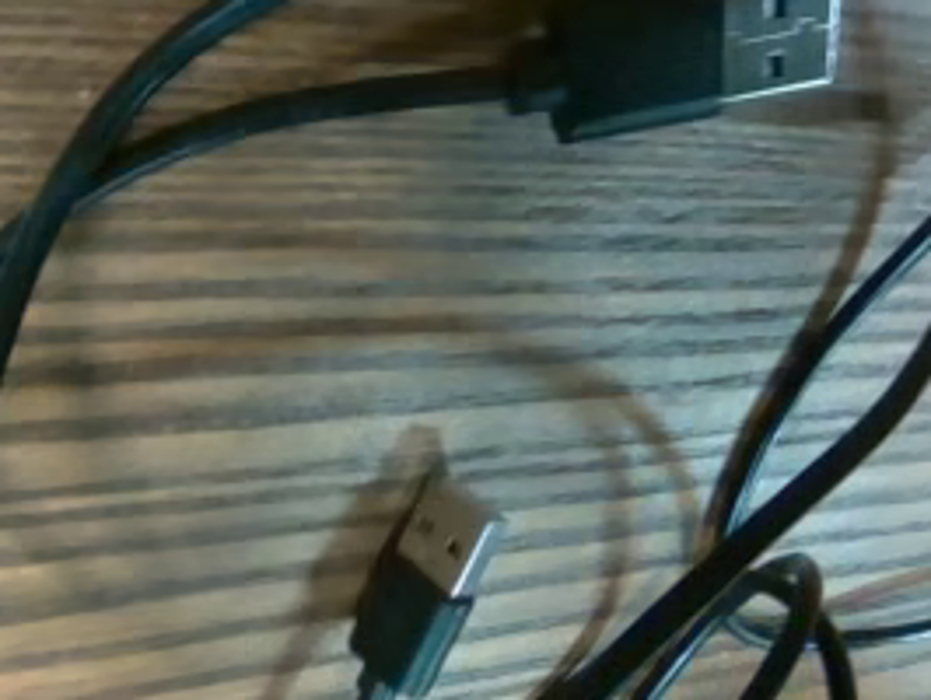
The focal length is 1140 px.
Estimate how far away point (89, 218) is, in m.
0.115
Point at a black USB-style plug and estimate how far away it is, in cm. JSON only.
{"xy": [680, 43], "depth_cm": 11.7}
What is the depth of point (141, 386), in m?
0.129
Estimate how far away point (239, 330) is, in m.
0.129
